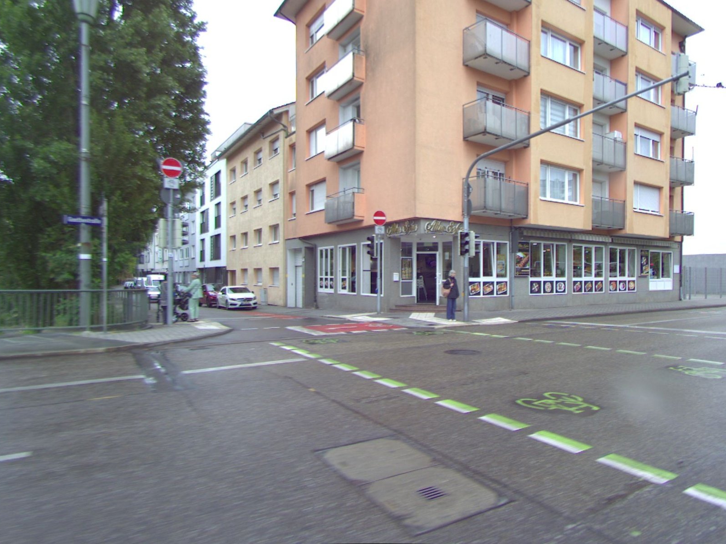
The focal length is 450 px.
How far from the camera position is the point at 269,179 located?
3045cm

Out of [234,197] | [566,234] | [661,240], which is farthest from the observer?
[234,197]

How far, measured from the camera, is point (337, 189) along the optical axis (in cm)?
2153

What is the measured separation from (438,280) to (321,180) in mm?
8793

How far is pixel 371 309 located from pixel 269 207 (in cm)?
1456

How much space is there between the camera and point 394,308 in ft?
59.4

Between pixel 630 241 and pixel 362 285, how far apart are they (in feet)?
52.9

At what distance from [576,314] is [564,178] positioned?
258 inches

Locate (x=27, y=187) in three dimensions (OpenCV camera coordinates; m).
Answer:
(-9.92, -2.40, 13.71)

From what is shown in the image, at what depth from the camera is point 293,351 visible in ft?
28.9

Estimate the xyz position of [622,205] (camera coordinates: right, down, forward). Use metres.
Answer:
(13.46, -3.31, 22.65)

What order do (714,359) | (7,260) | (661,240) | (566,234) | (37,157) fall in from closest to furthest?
1. (714,359)
2. (37,157)
3. (7,260)
4. (566,234)
5. (661,240)

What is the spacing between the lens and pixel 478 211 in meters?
18.2

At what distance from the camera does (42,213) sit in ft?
51.6

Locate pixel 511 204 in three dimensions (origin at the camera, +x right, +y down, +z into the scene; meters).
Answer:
(6.19, -2.71, 18.42)

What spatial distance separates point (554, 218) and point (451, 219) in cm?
530

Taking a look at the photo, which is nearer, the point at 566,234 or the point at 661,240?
the point at 566,234

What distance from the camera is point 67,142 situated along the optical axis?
1305 cm

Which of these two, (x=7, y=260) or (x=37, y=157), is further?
(x=7, y=260)

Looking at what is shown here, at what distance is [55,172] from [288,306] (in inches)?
487

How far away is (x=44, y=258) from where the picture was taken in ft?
47.7

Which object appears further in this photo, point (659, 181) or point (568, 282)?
point (659, 181)

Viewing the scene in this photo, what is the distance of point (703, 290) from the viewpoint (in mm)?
30209
